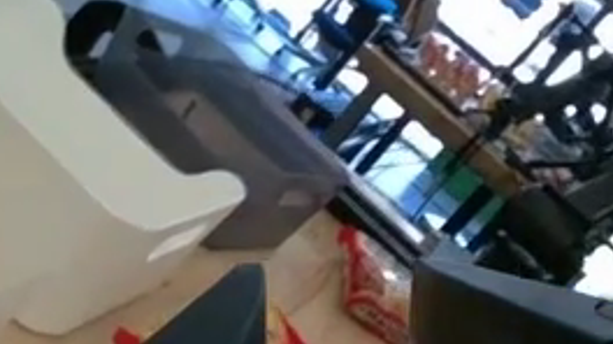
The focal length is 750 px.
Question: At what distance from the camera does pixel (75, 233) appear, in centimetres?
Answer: The estimated depth of pixel (75, 233) from the camera is 32.3 cm.

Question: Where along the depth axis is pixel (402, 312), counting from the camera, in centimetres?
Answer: The distance from the camera to pixel (402, 312) is 61.9 cm.

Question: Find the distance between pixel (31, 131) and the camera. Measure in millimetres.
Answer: Pixel (31, 131) appears at a camera distance of 324 mm.

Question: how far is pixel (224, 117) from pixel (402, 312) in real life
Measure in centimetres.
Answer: Measured in 3D, the distance from pixel (402, 312) to pixel (224, 117) is 24.9 cm.

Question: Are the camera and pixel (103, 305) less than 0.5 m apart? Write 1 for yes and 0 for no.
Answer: 1

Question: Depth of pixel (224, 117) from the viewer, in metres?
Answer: Pixel (224, 117) has a depth from the camera of 0.717 m.

